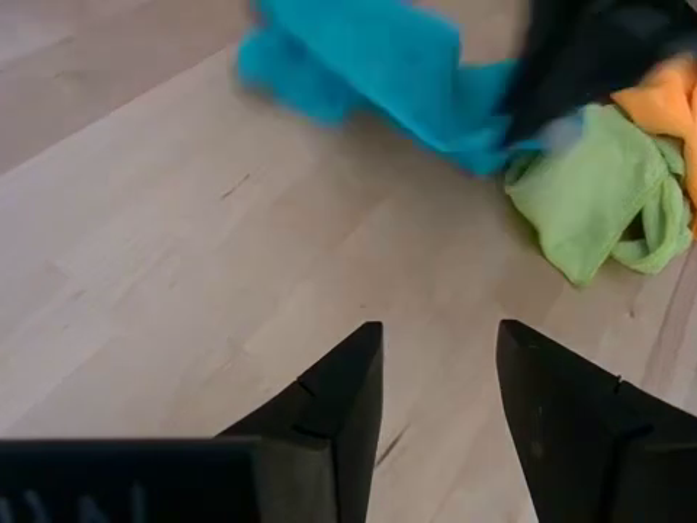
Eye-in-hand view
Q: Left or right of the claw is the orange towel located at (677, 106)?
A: right
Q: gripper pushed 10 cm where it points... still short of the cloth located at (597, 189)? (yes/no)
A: yes
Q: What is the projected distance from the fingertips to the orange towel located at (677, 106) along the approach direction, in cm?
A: 34.1
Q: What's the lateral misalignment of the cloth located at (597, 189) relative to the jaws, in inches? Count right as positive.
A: +5.9
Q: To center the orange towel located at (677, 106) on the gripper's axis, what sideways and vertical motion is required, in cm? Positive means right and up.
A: +24.1, +4.7
